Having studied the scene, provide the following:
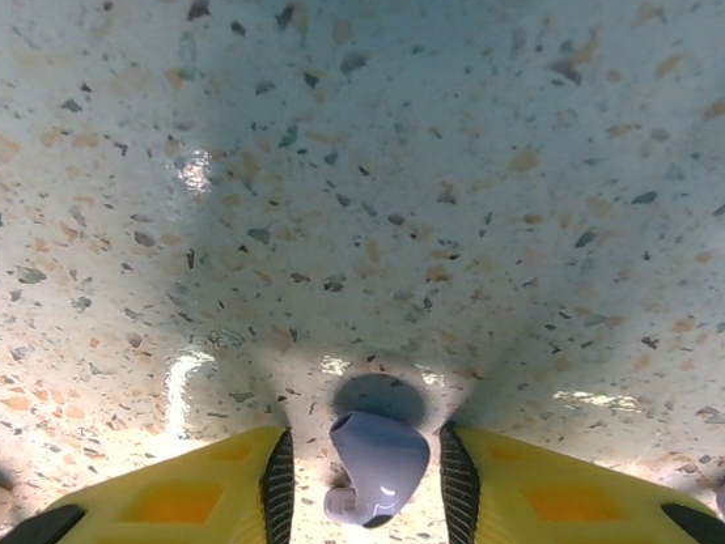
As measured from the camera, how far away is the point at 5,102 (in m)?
0.06

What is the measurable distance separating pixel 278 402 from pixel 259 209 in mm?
38

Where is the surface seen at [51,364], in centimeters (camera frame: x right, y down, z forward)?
(-5.3, 1.6, 8.7)

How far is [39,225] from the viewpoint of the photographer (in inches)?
2.75

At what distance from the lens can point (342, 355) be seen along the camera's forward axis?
3.17 inches

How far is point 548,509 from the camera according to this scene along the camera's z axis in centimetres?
6.9

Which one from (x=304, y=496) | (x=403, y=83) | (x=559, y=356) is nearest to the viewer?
(x=403, y=83)

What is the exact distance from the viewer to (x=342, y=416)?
8.6 centimetres

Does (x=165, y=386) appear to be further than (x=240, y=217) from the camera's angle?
Yes

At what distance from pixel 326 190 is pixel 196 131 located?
0.02 meters

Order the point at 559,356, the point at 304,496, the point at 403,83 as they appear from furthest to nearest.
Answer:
1. the point at 304,496
2. the point at 559,356
3. the point at 403,83

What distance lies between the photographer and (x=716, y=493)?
0.10m

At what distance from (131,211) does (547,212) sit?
0.05 m

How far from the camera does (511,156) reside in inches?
2.36

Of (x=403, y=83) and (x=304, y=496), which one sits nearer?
(x=403, y=83)

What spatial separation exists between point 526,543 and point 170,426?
0.07 m

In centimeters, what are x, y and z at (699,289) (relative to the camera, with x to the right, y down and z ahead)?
(4.6, 0.2, 6.9)

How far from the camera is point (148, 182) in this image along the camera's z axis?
65 millimetres

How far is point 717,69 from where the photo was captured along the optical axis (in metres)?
0.05

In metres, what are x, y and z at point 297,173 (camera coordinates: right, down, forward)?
(-0.008, -0.012, 0.063)

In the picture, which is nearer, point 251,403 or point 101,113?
point 101,113
